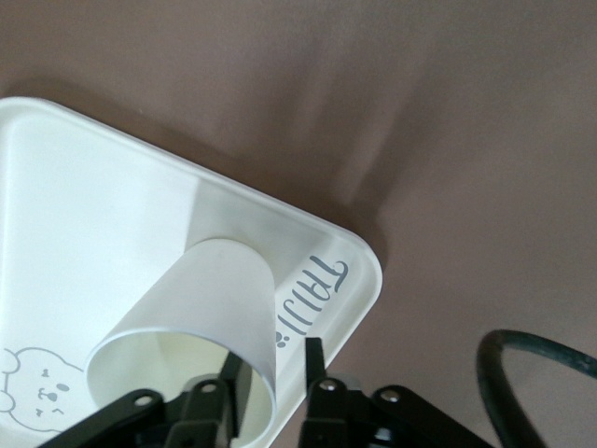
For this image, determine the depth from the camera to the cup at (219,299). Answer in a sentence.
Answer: Its depth is about 0.148 metres.
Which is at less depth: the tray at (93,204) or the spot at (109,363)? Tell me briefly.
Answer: The spot at (109,363), by the look of it.
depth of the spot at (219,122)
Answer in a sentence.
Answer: It's roughly 0.178 metres from the lens.
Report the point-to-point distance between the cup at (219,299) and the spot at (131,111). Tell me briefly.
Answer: Somewhere around 0.104 metres.
